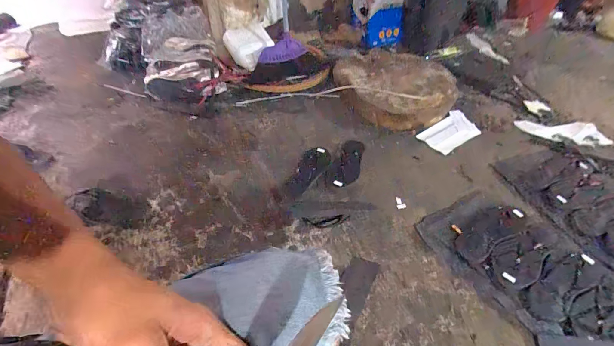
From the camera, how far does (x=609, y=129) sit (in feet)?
3.669

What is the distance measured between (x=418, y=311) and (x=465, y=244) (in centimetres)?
21.2

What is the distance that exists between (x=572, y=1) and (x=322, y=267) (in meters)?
2.549

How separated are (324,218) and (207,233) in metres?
0.308

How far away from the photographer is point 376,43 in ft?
5.598

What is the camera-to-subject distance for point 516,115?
1253mm

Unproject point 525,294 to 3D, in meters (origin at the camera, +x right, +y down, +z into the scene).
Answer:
(0.464, 0.257, 0.662)

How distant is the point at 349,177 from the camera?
919 millimetres

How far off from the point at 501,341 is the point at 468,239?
8.99 inches

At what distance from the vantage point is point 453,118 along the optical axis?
1.152m

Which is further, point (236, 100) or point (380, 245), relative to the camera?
point (236, 100)

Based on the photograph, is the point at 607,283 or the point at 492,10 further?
the point at 492,10

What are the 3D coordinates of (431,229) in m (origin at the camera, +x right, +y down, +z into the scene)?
(0.315, 0.143, 0.790)

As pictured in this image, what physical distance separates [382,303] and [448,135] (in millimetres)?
663

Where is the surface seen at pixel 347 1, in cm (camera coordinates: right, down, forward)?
(23.0, -97.7, 178.2)

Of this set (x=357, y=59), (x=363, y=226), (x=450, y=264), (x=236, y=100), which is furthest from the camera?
(x=357, y=59)

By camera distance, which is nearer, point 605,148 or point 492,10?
point 605,148

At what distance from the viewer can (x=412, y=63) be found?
140.8cm

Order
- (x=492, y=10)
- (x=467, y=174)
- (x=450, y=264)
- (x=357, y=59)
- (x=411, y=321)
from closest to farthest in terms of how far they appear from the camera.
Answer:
1. (x=411, y=321)
2. (x=450, y=264)
3. (x=467, y=174)
4. (x=357, y=59)
5. (x=492, y=10)

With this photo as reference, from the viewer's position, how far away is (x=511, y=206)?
844mm

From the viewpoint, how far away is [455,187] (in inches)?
39.43

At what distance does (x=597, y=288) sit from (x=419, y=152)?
56.0 centimetres

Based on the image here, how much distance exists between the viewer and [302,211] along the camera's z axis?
2.806ft
